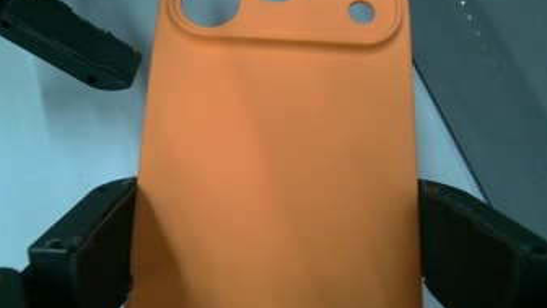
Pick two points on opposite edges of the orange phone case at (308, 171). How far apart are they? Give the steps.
True size ≈ 6.5 cm
Opposite edges: (140, 171), (415, 171)
Size in pixels = 415 − 140 = 275 px
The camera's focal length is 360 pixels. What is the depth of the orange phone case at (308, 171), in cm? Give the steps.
Depth = focal length × true size / size in pixels = 360 × 6.5 / 275 = 8.5 cm
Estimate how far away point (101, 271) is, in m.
0.067
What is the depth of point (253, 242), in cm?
8.0
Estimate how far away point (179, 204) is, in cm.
8.2
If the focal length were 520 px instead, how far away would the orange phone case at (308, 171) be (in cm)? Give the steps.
Depth = focal length × true size / size in pixels = 520 × 6.5 / 275 = 12.3 cm
